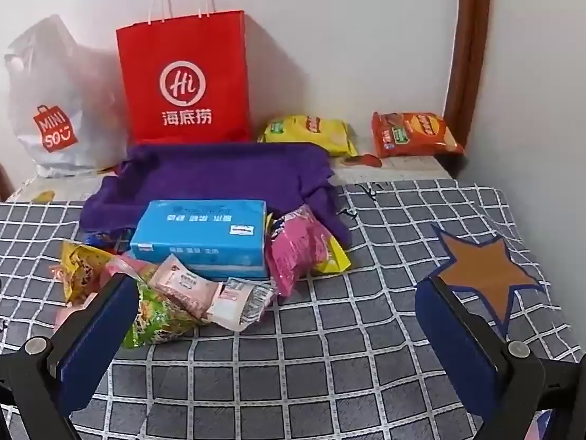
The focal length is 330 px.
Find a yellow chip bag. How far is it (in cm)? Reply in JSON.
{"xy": [330, 135], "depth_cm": 62.5}
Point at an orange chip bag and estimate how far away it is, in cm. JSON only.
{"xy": [398, 132], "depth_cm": 63.1}
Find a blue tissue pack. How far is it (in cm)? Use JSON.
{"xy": [218, 238], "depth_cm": 34.9}
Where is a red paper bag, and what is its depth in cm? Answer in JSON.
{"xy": [183, 67], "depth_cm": 52.7}
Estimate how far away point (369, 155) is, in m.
0.63
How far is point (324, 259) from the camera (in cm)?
35.0
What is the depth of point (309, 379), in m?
0.26
